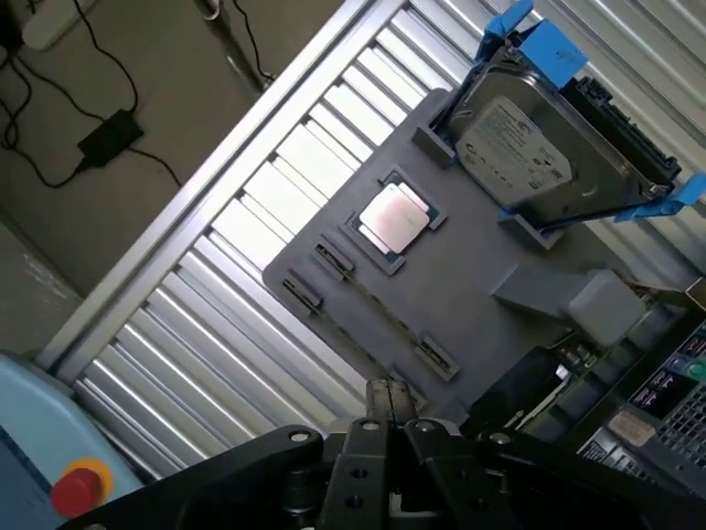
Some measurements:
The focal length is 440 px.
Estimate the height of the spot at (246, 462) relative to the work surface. 0.263 m.
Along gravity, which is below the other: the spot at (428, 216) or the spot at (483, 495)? The spot at (428, 216).
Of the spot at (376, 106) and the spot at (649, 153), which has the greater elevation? The spot at (649, 153).
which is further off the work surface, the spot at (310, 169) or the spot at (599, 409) The spot at (599, 409).
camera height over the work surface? 0.352 m.
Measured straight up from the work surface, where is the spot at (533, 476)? 0.259 m.
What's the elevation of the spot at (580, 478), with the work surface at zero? 0.266 m.
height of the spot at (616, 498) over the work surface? 0.272 m.
